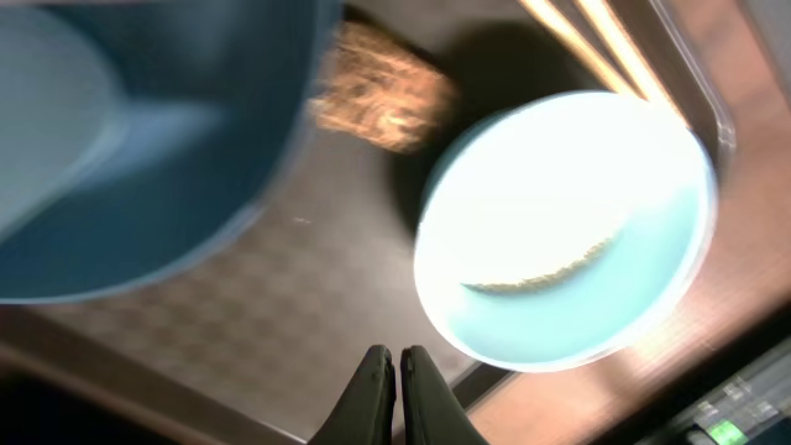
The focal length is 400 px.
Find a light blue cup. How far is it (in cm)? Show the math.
Position in the image: (537, 331)
Edge pixels: (519, 109), (611, 352)
Size in the image = √((611 − 519)² + (352 − 109)²) = 260 px
True size ≈ 11.5 cm
Depth = focal length × true size / size in the image = 400 × 11.5 / 260 = 17.7 cm
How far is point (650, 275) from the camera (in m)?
0.185
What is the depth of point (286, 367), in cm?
22.0
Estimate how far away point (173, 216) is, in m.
0.147
